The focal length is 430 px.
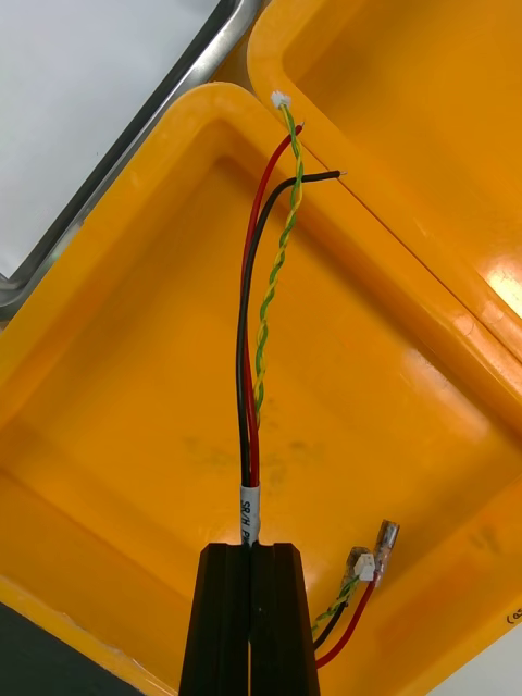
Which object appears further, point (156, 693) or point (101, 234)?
point (156, 693)

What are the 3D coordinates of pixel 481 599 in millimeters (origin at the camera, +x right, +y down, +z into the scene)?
(148, 163, 274)

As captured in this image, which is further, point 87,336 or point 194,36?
point 87,336

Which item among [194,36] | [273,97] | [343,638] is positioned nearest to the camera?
[273,97]

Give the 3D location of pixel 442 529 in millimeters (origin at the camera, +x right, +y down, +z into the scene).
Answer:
(142, 136, 318)

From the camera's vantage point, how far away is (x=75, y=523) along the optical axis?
1.036 ft

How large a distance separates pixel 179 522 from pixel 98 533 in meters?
0.063

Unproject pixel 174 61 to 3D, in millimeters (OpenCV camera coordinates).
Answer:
(-43, -161, 239)

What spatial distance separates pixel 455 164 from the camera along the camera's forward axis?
0.254m

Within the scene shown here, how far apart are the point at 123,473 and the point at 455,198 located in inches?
11.22

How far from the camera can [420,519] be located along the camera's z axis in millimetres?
316

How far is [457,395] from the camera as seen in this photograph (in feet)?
0.958

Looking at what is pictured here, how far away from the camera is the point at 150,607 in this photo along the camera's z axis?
1.008ft

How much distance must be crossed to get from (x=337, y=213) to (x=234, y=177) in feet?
0.278

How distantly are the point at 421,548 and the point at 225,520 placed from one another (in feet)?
0.491

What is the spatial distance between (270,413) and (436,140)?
19.8 cm

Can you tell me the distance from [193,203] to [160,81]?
0.069 m

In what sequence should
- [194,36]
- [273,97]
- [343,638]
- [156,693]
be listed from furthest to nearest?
[343,638] → [156,693] → [194,36] → [273,97]

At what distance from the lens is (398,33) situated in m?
0.237

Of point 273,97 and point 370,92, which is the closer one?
point 273,97

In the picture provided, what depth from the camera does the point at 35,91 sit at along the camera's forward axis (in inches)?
9.57

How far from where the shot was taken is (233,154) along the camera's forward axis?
0.240 meters

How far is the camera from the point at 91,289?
23.5 cm
